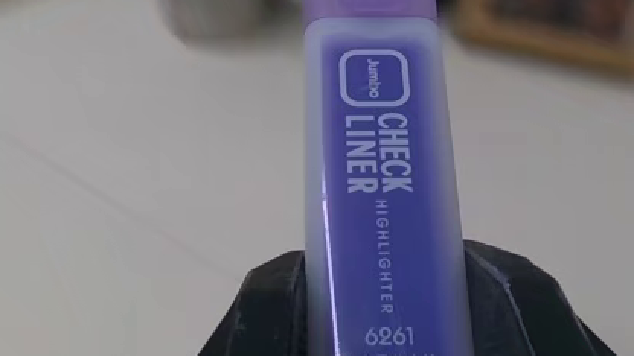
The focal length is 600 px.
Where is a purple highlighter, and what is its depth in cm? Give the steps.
Location: (378, 177)
Opposite edges: (307, 188), (455, 186)
Size in pixels = sqrt((455 - 307)^2 + (188 - 186)^2) = 148 px
True size: about 2.4 cm
Distance = focal length * true size / size in pixels = 600 * 2.4 / 148 = 9.7 cm
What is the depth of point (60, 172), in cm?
29.1
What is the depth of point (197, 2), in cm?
36.9
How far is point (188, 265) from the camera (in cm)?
25.3
